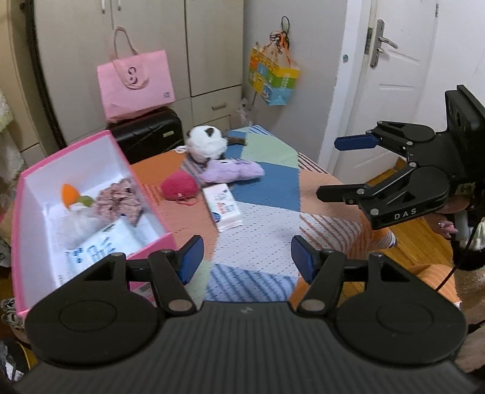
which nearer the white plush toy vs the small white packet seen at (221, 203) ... the small white packet
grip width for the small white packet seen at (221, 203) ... 4.4 centimeters
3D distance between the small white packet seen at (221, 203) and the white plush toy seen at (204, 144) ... 13.4 centimeters
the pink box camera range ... 36.7 centimeters
